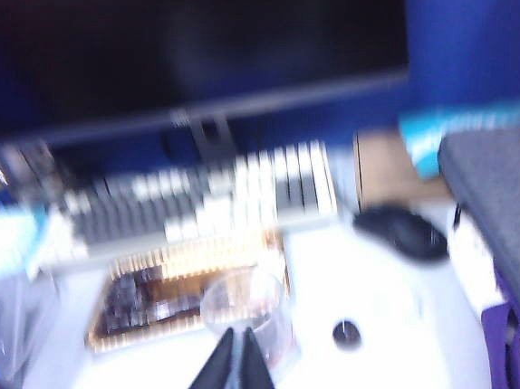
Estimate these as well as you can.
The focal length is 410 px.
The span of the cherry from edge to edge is 2.9 centimetres.
